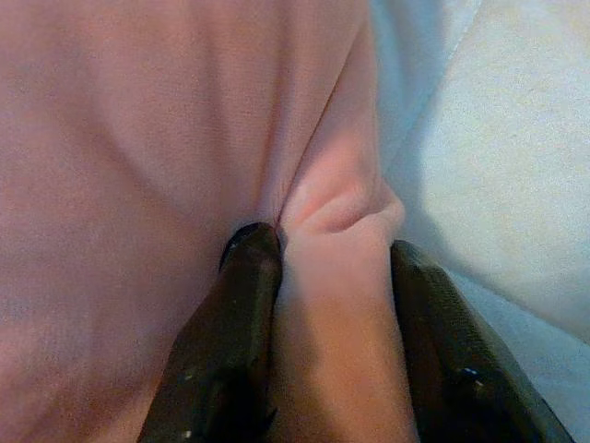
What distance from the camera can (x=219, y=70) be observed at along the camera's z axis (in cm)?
8.0

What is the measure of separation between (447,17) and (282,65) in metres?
0.075

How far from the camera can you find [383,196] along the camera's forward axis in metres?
0.110

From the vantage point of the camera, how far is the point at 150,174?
81 mm

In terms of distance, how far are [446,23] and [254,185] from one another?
0.090 meters

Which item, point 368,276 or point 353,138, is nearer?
point 368,276

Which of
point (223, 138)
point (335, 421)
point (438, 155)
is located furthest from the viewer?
point (438, 155)

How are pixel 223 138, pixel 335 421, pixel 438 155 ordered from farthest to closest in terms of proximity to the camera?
pixel 438 155
pixel 223 138
pixel 335 421

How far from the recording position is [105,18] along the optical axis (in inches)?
2.78

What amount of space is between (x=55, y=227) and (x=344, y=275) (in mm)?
58

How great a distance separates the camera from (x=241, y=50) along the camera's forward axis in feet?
0.263

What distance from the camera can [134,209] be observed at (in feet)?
0.262

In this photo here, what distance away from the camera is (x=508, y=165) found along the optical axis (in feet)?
0.365

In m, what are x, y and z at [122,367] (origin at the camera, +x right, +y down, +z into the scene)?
(-0.036, 0.031, 0.077)

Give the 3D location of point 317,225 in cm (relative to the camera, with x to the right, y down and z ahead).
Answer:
(0.6, 0.2, 9.6)

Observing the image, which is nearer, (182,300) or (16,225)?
(16,225)

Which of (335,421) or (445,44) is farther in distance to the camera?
(445,44)

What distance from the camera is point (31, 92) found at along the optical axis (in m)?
0.069

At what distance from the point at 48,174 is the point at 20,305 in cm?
2.4

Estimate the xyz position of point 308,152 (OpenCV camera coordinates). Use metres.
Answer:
(0.004, -0.018, 0.102)

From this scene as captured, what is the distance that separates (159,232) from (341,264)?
0.041 meters

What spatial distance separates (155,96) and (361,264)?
2.21 inches

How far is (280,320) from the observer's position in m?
0.074
